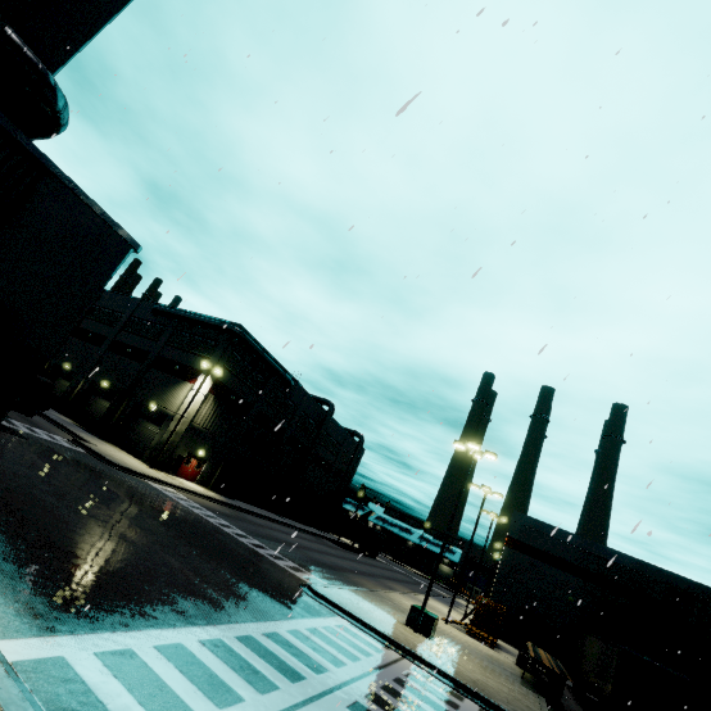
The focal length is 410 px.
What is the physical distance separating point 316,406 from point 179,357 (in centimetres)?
2080

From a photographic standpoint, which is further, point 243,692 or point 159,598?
point 159,598

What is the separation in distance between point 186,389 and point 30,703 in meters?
34.8

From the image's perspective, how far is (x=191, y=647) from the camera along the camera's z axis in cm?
854

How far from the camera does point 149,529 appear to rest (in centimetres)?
1591

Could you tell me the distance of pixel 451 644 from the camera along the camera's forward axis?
74.3 feet

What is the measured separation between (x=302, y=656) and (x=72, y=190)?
12253mm

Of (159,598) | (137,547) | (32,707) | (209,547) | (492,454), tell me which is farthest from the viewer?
(492,454)

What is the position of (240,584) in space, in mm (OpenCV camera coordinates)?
(-4231, 8296, 14824)

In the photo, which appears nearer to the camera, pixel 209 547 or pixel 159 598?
pixel 159 598

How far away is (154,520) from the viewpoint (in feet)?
58.4

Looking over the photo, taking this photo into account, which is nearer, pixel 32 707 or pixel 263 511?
pixel 32 707

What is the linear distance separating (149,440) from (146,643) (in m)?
32.3

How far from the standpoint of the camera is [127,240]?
13.8 feet

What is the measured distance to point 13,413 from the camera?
2758cm

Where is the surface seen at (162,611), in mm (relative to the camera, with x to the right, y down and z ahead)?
(-4552, 5976, 9465)

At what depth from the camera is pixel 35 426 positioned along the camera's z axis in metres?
26.8

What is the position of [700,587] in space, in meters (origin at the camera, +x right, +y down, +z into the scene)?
(27.50, 18.61, 34.95)

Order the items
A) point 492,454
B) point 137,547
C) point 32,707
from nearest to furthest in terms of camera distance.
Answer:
point 32,707 < point 137,547 < point 492,454

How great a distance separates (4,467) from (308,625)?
12179 mm

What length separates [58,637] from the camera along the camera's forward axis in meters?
6.59

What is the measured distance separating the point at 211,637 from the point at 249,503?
4042 cm

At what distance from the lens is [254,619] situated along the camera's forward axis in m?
12.1
